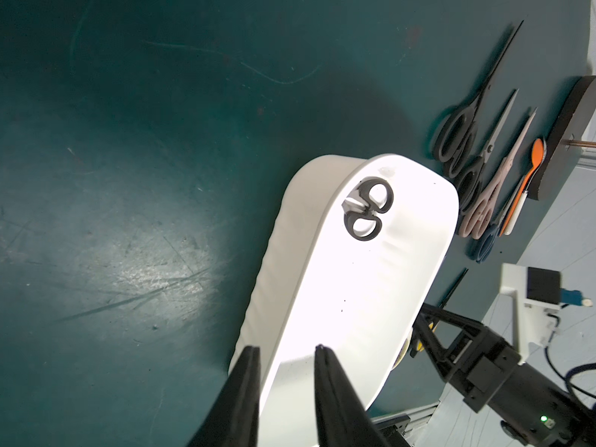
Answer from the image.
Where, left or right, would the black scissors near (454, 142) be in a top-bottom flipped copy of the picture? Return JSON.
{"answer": "right"}
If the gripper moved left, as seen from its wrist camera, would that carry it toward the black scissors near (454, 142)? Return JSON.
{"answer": "no"}
